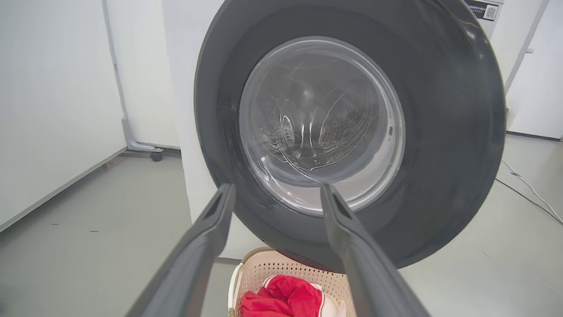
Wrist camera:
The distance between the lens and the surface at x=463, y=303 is 56.4 cm.
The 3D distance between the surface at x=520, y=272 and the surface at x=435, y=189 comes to 81.1 cm.
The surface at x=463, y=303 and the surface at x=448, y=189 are 57.9 cm apart.
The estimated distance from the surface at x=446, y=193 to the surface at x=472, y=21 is 16.1 cm.
